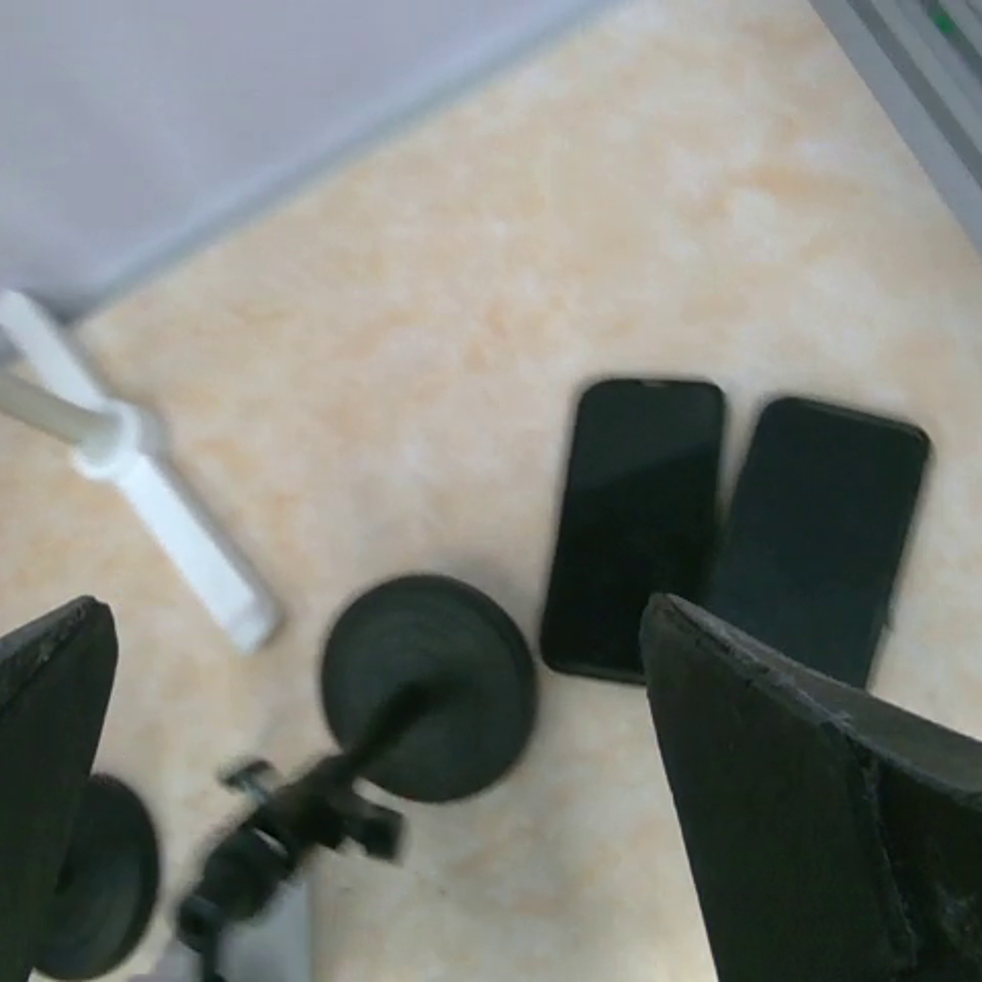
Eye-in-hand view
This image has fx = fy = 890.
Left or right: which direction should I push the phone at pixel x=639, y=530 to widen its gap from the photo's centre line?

right

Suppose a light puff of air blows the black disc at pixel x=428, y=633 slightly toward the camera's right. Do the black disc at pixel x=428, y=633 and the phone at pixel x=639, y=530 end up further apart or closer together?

closer together

